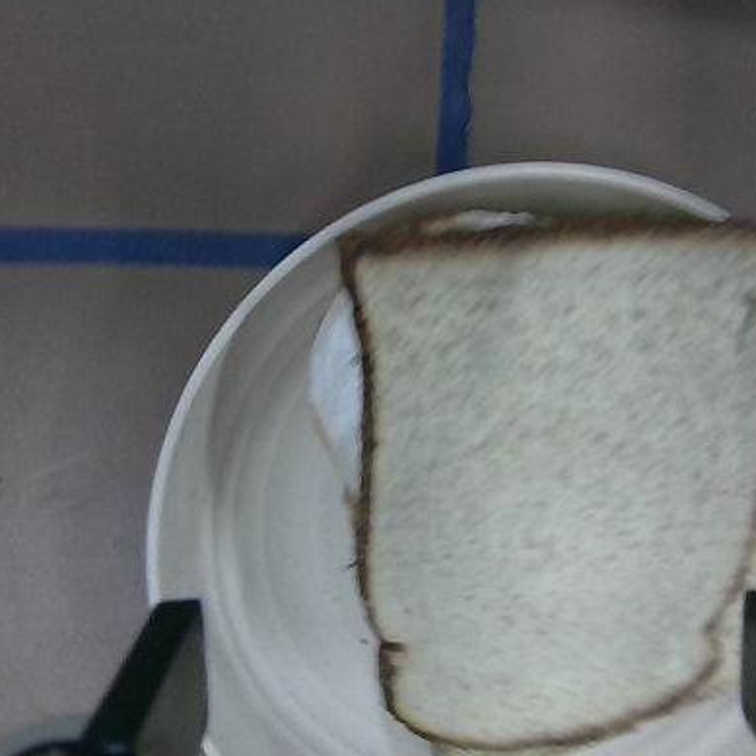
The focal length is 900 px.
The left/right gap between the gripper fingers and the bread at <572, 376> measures 2.8 cm to the right.
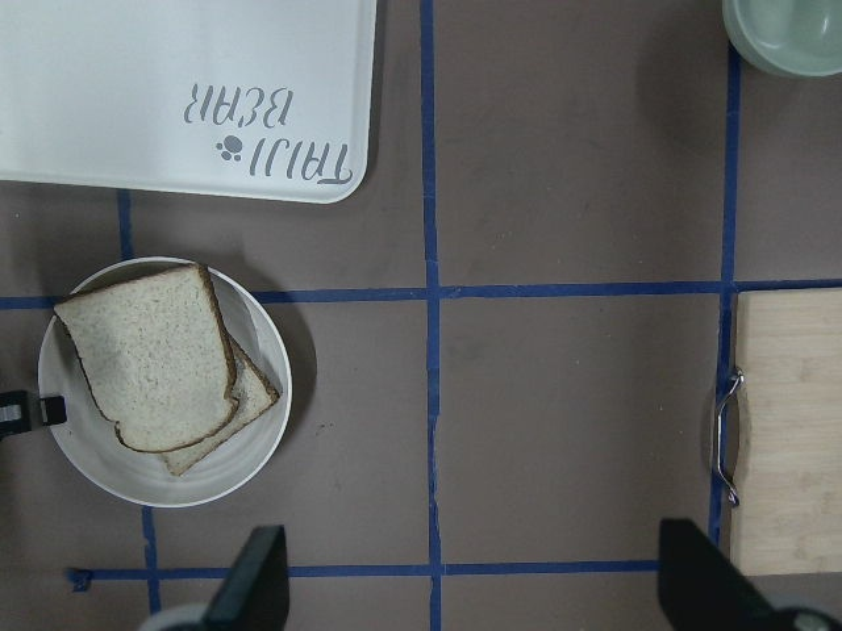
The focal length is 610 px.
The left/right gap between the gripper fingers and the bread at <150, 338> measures 21.7 cm to the left.
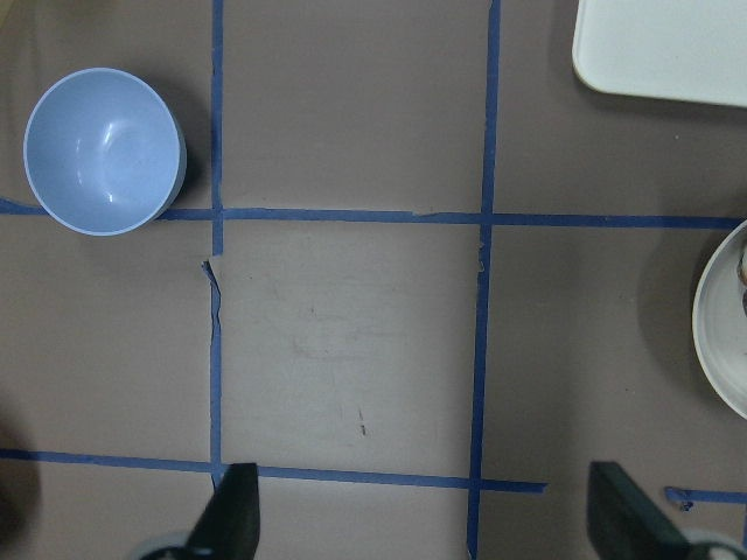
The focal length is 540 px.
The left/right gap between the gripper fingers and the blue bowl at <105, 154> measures 25.6 cm to the left.
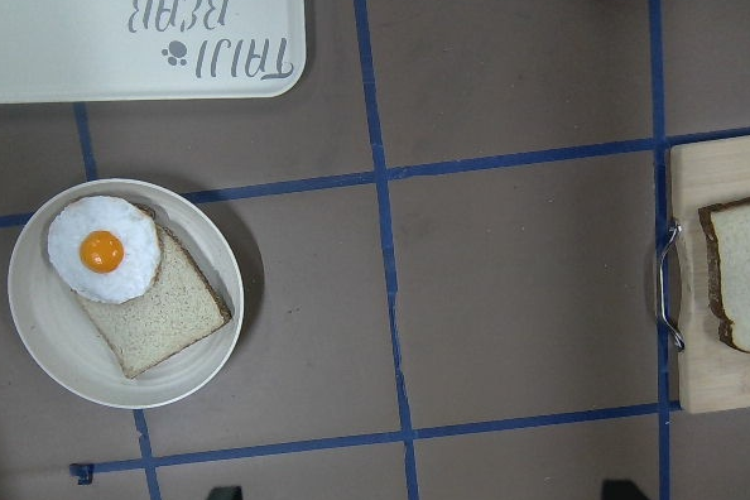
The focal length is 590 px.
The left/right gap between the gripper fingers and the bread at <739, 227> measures 28.6 cm to the right.
